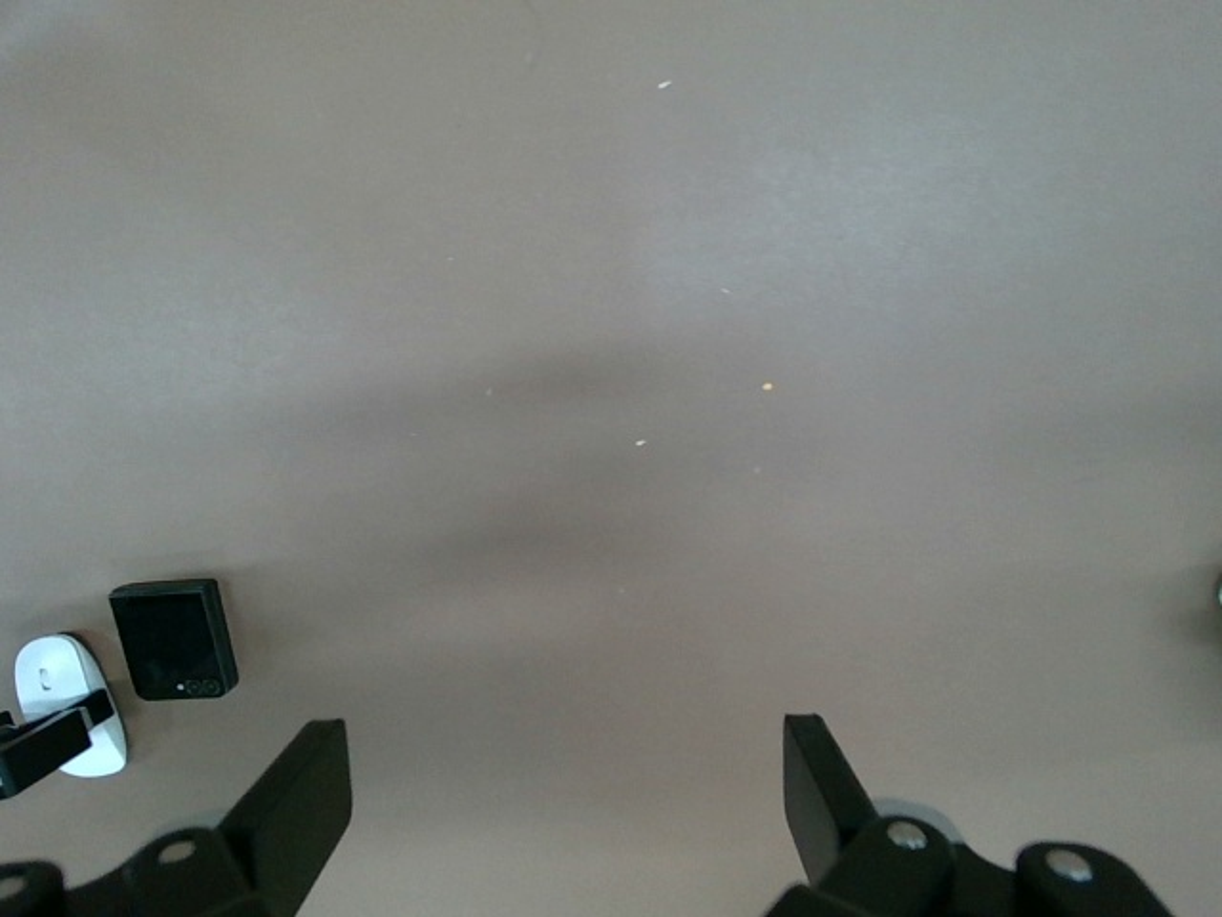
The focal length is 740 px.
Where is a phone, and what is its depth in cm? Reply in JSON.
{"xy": [172, 640], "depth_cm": 50.0}
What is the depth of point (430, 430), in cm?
46.5
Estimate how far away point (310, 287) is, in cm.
45.3
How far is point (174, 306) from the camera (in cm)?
46.5
